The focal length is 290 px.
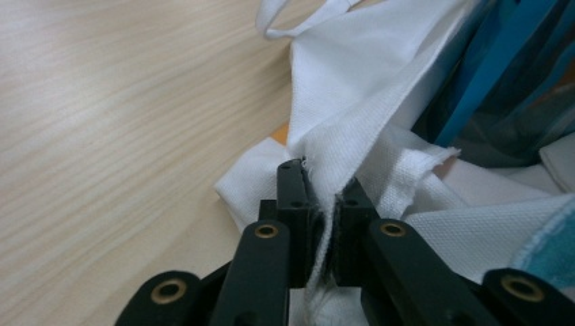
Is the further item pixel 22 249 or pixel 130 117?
pixel 130 117

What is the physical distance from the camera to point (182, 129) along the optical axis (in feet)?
0.574

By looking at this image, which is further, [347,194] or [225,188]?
[225,188]

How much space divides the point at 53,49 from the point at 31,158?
109 mm

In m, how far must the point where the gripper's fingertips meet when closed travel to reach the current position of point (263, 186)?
0.020

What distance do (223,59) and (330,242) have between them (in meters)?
0.184

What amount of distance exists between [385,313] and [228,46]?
0.222 meters

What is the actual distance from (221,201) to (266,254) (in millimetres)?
92

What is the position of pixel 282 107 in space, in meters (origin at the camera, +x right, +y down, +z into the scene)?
(-0.002, -0.036, 0.195)

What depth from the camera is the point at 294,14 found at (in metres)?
0.282

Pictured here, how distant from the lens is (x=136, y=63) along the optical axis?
0.701 feet

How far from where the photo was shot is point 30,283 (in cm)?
11.9

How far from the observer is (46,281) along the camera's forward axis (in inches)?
4.70

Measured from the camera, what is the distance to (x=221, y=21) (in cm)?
26.1

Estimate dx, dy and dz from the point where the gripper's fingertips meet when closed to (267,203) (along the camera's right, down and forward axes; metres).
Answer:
(-0.016, 0.006, -0.022)

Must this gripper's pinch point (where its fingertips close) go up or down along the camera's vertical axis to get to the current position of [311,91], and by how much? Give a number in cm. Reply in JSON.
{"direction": "up", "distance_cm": 4.7}

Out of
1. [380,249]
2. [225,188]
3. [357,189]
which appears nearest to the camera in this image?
[380,249]

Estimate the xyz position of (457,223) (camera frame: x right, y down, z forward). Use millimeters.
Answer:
(54, 19, 92)

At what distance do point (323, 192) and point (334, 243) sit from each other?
0.053 feet

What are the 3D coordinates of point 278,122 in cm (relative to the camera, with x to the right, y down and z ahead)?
(-0.5, -2.5, 18.6)

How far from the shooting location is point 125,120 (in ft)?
0.579

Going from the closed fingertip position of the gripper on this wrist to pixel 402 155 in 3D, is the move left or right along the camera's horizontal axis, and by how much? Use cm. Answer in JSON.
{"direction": "right", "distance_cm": 3.5}

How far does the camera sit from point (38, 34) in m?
0.229

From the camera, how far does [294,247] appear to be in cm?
7.8

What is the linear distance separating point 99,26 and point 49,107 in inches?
4.02

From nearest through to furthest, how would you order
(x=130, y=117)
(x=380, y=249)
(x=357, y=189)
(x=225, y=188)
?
(x=380, y=249) → (x=357, y=189) → (x=225, y=188) → (x=130, y=117)

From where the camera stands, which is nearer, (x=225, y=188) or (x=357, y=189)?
(x=357, y=189)
